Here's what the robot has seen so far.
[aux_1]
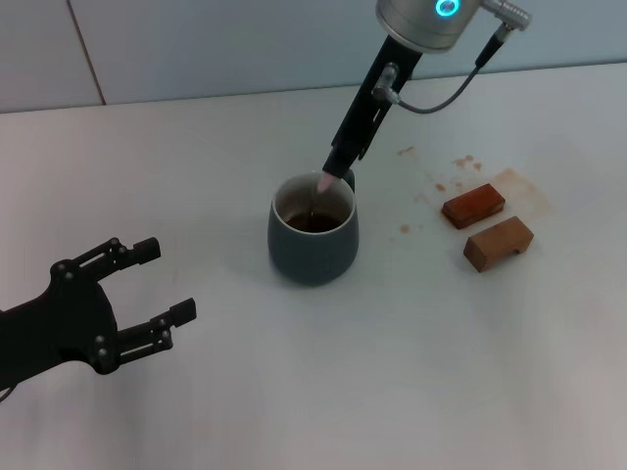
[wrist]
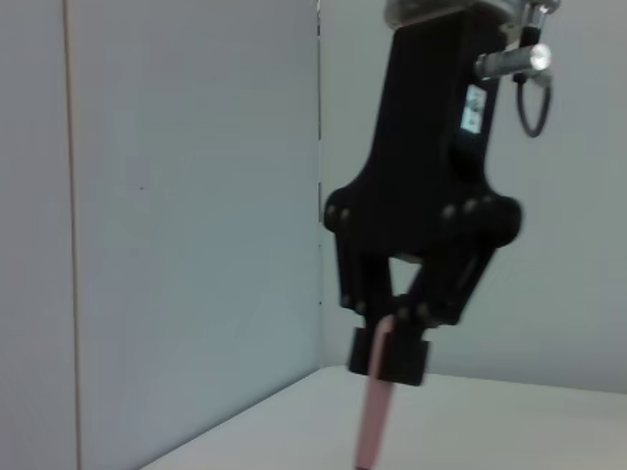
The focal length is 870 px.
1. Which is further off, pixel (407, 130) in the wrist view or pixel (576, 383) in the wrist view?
pixel (576, 383) in the wrist view
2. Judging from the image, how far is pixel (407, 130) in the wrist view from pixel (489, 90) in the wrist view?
approx. 37 millimetres
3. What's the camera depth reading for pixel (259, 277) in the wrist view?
approx. 851 millimetres
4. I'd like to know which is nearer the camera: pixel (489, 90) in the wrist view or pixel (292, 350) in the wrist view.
pixel (489, 90) in the wrist view
